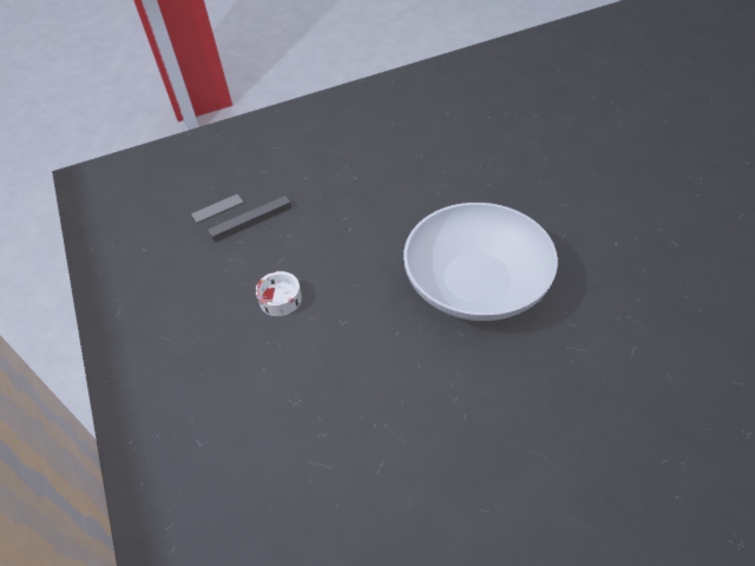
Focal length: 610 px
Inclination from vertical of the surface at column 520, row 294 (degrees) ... 63
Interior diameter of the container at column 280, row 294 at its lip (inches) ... 1.9
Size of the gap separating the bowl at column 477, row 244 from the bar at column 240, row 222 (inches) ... 8.3
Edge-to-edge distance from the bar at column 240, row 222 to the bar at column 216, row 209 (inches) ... 1.4
